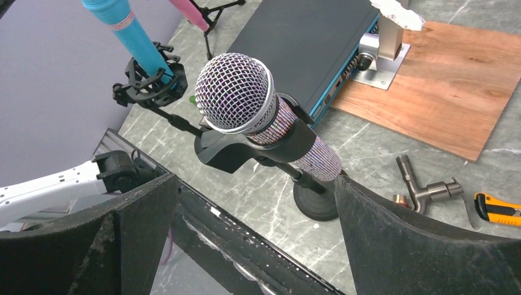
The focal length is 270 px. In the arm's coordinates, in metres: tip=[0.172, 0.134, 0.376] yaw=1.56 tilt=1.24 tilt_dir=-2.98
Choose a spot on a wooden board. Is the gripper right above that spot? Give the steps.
Wooden board: at (442, 104)
Going straight down, the gripper lands at: (356, 219)
Gap right in the picture ≈ 0.159 m
Gap up in the picture ≈ 0.184 m
Picture right, in the arm's axes = (cos(yaw), sin(yaw)) = (cos(1.56), sin(1.56)) = (0.011, 1.000)
Picture up, in the arm's axes = (-sin(yaw), cos(yaw)) = (-1.000, 0.011)
Move = gap right × picture right + gap up × picture up = 0.159 × (0.011, 1.000) + 0.184 × (-1.000, 0.011) = (-0.182, 0.161) m
Goal = tip + move = (0.172, 0.134) + (-0.182, 0.161) = (-0.010, 0.295) m
Length of the move = √((-0.182)² + 0.161²) = 0.243 m
Lined up (within 0.02 m)? 0.243 ≥ 0.02, so no
